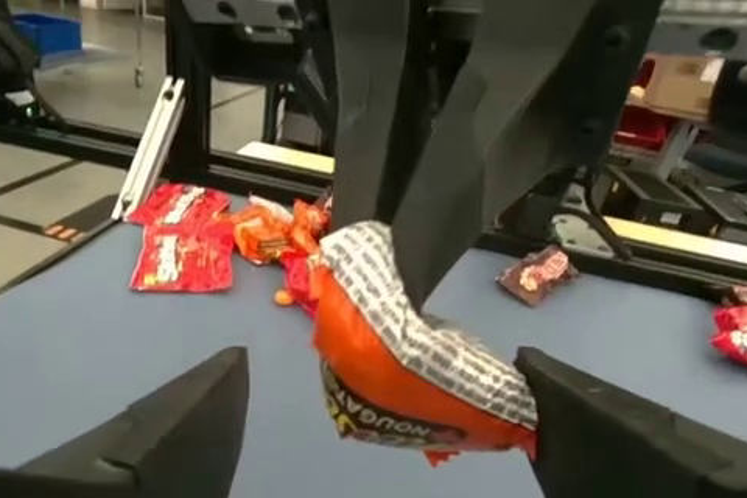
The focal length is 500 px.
How far does the packet seen at [410, 371] sit to either side of the jaws (cm)?

right 0.2

How much distance separates the camera from the packet seen at [410, 371] (cm)? Number only.

8.3

